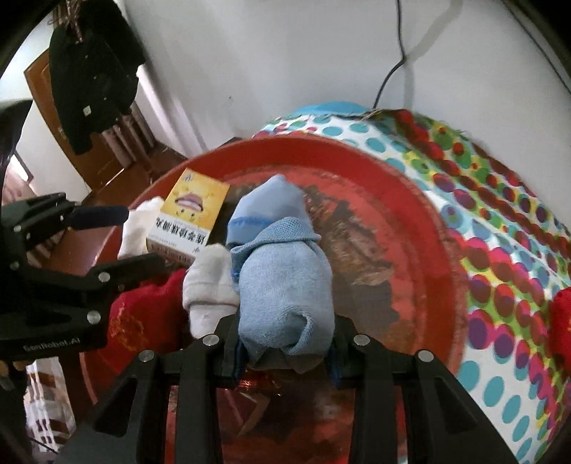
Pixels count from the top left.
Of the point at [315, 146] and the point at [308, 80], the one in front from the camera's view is the point at [315, 146].
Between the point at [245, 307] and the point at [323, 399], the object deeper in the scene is the point at [323, 399].
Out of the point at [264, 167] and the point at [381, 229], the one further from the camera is the point at [264, 167].
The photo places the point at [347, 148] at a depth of 19.2 cm.
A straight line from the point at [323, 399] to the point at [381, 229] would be 13.9 cm long.
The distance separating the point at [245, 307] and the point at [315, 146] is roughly 18.7 cm.
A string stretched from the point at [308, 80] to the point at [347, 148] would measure 23.8 cm.
